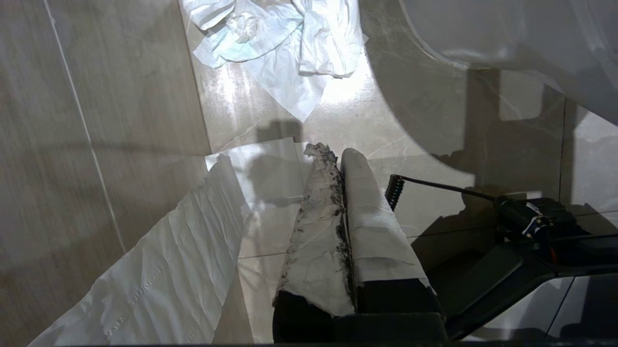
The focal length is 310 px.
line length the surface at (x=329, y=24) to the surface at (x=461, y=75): 24.5cm
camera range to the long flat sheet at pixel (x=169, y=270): 20.6cm
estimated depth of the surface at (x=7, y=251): 19.3cm
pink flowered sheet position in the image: not in the image
